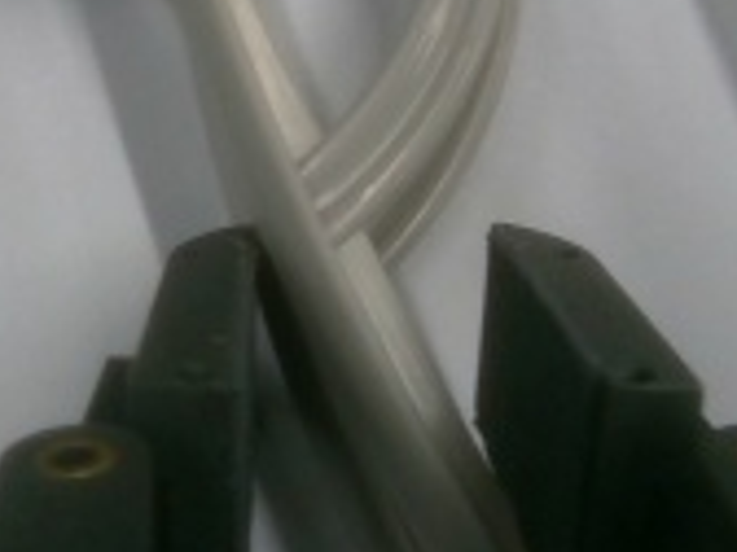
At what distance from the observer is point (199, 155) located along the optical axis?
0.342ft

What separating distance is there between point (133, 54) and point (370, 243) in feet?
0.127

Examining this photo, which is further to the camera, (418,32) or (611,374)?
(418,32)

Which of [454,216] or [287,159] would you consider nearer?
[287,159]

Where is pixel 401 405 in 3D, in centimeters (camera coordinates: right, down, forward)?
(0.3, 1.1, 8.6)

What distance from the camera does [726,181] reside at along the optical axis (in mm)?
142

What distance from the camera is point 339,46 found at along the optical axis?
0.388 ft

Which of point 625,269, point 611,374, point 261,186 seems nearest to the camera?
point 611,374

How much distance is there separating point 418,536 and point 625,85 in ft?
0.275

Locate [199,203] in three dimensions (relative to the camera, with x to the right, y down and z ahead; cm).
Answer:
(-1.8, -0.8, 10.2)

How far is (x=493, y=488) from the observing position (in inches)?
3.39

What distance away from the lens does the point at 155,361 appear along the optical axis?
0.071m

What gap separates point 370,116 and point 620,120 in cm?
6.0

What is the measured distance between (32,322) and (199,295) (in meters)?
0.036

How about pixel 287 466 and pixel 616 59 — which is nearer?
pixel 287 466

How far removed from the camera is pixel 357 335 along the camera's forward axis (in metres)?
0.087

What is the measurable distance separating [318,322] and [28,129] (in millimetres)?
51

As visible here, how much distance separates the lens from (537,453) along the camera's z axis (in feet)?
0.261

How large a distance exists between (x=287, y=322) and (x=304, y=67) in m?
0.037

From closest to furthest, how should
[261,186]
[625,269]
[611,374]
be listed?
[611,374], [261,186], [625,269]

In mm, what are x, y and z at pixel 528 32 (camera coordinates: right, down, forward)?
(23, -36, 141)

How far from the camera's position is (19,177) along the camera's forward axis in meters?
0.112

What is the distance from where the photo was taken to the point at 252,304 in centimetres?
8.2
